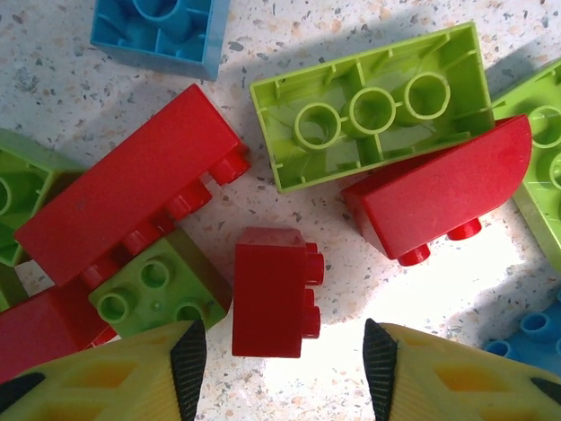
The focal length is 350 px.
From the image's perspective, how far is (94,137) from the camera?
0.119 meters

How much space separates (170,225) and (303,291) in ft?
0.160

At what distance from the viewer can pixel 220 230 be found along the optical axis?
0.123 meters

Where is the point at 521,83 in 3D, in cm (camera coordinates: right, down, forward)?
(7.3, -3.8, 10.5)

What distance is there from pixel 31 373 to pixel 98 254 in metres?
0.035

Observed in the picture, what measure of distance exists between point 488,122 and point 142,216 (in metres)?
0.098

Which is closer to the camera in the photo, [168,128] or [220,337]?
[168,128]

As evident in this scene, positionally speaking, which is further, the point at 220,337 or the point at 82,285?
the point at 220,337

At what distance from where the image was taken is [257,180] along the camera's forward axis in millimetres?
121

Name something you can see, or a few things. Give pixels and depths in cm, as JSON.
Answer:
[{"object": "small red brick", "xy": [276, 288], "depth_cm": 9.1}]

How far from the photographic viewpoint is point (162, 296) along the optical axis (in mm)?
105

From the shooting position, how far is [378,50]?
0.094 meters

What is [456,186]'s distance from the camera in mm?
91

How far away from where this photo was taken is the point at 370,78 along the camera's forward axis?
0.374 ft

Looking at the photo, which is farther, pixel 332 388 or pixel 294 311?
pixel 332 388

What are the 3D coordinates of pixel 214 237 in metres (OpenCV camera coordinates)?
(-0.023, 0.010, 0.124)

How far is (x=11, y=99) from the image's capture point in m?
0.118

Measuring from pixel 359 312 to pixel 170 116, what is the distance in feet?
0.300
